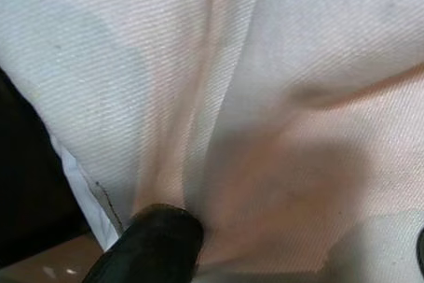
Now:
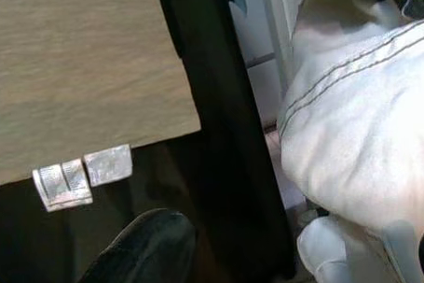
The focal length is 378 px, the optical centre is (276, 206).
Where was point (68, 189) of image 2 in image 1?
out of view
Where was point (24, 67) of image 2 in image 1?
out of view
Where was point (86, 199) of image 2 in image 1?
out of view
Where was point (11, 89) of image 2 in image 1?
out of view
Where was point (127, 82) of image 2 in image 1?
out of view
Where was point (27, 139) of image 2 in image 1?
out of view
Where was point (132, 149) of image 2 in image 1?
out of view
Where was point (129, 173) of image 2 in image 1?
out of view
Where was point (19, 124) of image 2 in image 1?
out of view
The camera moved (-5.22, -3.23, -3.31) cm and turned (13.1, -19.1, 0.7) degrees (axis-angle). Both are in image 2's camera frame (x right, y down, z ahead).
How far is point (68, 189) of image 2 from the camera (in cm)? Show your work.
Match in image 1: out of view, so can't triangulate
Depth ≈ 57.0 cm
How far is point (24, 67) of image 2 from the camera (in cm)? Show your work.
Match in image 1: out of view, so can't triangulate
Depth ≈ 48.2 cm
